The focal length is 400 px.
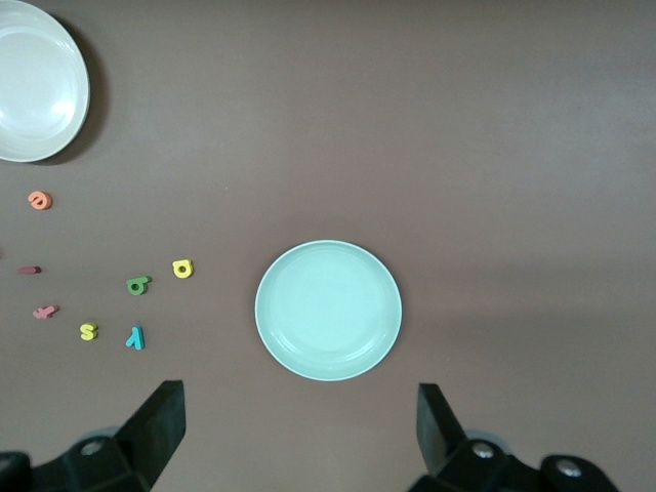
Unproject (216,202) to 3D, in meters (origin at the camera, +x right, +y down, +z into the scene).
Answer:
(-0.156, -0.062, 0.545)

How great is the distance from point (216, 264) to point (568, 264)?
1.585 feet

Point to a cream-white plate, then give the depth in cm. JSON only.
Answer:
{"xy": [37, 82], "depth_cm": 52.2}

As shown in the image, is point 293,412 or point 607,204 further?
point 293,412

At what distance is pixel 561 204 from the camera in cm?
52.1

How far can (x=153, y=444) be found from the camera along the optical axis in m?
0.123

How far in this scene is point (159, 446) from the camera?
127 mm

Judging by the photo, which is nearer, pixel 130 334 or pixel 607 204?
pixel 607 204

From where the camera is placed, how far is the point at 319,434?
59.3 cm

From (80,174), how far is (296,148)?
1.004 ft

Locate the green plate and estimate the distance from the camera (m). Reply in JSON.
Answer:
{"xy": [329, 310], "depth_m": 0.556}

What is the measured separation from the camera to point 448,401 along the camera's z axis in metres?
0.572

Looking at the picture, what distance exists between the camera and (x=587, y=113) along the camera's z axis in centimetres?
50.2

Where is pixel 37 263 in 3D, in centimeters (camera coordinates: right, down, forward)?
(-42.7, 2.4, 57.3)

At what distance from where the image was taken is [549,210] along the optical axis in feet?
1.716

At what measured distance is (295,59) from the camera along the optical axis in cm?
51.0

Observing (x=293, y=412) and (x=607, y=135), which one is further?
(x=293, y=412)

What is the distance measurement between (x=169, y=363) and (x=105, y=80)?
40.6 centimetres

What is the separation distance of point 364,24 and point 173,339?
0.507 metres
